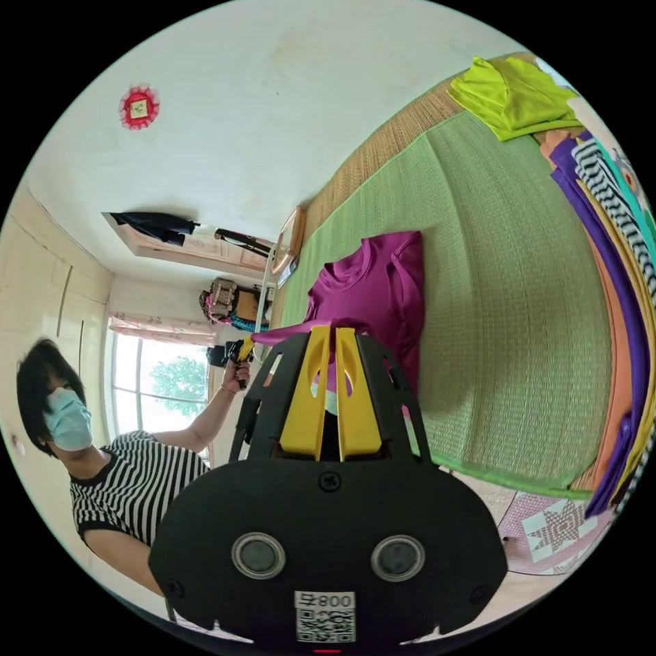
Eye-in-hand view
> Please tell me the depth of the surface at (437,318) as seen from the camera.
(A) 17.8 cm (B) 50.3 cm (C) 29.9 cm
C
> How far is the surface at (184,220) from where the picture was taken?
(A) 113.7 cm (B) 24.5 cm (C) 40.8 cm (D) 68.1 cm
A
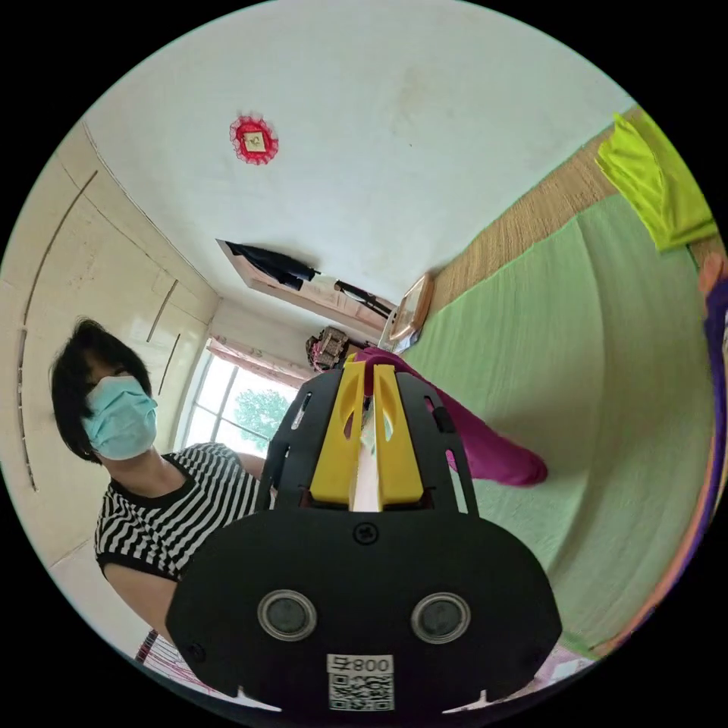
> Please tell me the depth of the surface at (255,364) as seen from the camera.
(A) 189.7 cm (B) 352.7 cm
B
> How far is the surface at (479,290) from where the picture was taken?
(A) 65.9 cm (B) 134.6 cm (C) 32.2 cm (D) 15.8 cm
A
